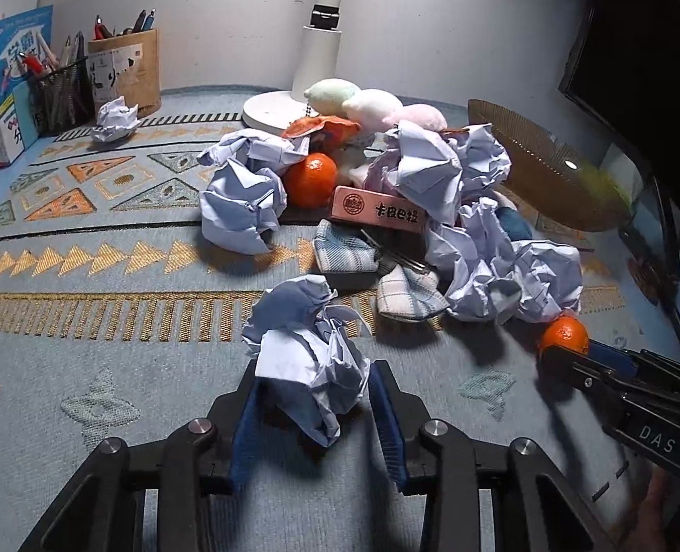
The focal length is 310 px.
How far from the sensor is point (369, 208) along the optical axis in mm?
179

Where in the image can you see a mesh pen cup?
(61, 93)

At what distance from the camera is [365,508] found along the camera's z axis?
0.335ft

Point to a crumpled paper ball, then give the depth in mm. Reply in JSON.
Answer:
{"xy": [307, 351], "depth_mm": 108}

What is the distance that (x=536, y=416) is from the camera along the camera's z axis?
5.70 inches

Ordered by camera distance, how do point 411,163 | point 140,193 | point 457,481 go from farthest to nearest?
point 140,193, point 411,163, point 457,481

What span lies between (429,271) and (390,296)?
0.119 ft

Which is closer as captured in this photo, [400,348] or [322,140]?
[400,348]

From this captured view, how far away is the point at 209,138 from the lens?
27.5cm

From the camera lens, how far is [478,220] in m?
0.166

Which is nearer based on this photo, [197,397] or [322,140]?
[197,397]

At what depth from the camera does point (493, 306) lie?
0.142 metres

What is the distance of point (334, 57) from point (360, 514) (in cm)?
41.5

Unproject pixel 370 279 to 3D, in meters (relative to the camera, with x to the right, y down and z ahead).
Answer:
(0.018, 0.002, 0.186)

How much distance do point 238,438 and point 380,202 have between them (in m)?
0.148

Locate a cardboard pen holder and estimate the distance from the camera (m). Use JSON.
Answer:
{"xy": [126, 73], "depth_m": 0.239}

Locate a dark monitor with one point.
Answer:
[646,65]

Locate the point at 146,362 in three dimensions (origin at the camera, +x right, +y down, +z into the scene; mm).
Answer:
(-92, 41, 123)

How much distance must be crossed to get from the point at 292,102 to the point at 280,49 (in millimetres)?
106

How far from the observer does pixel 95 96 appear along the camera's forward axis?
0.247 m

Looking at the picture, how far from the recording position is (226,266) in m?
0.171
